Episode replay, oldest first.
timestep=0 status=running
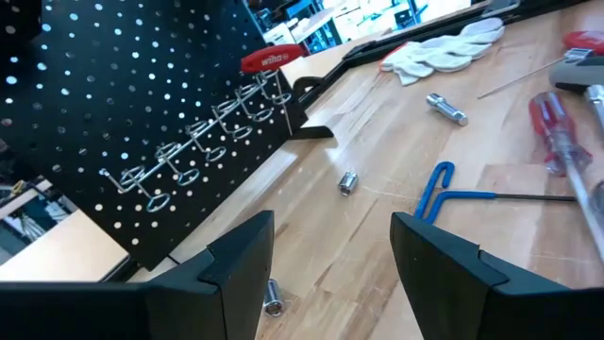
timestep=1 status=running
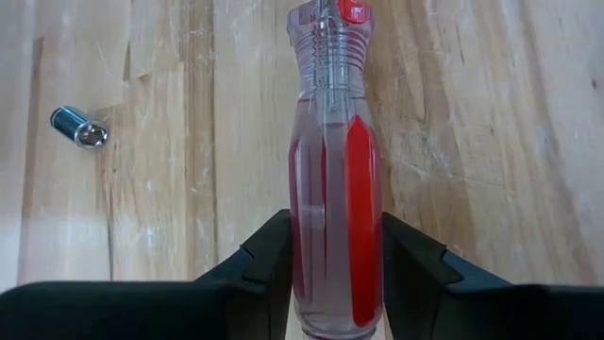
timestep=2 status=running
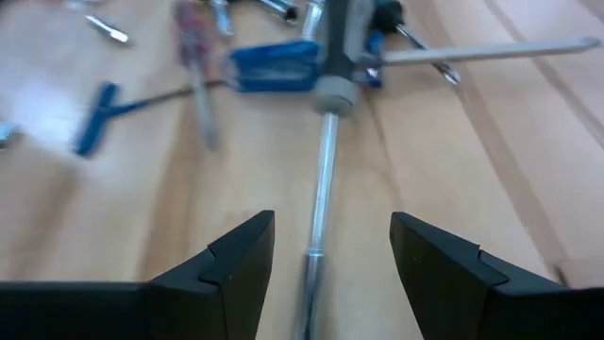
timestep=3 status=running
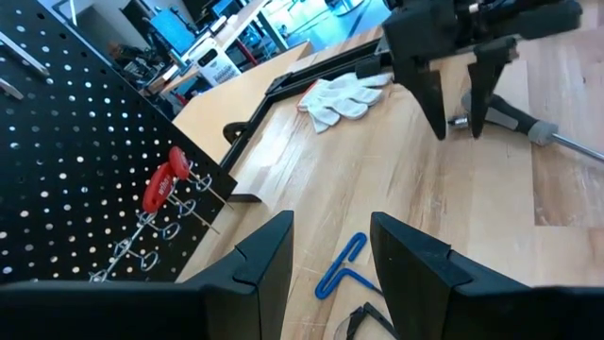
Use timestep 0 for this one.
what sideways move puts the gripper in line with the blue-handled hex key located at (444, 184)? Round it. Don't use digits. eleven centimetres right
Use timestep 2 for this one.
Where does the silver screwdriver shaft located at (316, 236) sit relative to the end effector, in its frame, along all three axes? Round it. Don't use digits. one centimetre left, two centimetres down, two centimetres forward
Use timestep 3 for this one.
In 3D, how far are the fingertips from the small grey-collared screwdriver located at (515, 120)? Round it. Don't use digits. twenty-eight centimetres
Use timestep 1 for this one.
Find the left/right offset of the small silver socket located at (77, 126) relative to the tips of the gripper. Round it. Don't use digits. thirteen centimetres left
